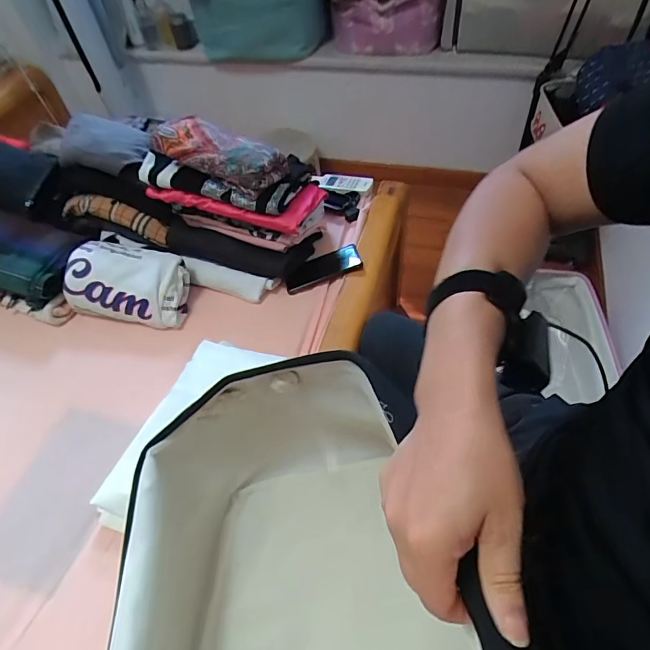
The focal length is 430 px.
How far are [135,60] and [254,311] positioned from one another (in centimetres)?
132.7

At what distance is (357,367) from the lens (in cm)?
38.5

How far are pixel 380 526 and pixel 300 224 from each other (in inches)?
21.07

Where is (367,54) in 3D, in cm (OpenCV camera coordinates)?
(14.8, -94.9, 150.2)

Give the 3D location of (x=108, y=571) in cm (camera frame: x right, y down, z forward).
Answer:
(-30.2, 34.4, 59.8)

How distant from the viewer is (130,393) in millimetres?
752

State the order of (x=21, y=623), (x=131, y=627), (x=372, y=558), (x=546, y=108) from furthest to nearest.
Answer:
(x=546, y=108) → (x=21, y=623) → (x=372, y=558) → (x=131, y=627)

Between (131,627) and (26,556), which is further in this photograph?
(26,556)

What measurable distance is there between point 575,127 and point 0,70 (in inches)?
85.38

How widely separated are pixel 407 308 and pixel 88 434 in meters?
1.039

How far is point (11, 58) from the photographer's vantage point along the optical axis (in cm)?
163.1

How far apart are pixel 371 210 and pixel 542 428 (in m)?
0.672

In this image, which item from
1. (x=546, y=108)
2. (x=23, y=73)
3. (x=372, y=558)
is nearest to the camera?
(x=372, y=558)

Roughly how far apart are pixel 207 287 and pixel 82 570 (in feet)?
1.768

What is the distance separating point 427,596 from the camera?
0.259m

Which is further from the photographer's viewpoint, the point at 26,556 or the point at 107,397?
the point at 107,397

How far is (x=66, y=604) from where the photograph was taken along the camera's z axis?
57.5 cm

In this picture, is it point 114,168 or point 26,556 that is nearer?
point 26,556

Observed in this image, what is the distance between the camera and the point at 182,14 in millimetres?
1363

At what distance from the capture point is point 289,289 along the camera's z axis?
2.893 feet

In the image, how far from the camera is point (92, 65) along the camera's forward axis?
1586 mm

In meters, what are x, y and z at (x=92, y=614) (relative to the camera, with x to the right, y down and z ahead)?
(-0.309, 0.386, 0.571)

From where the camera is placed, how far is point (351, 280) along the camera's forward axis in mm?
865
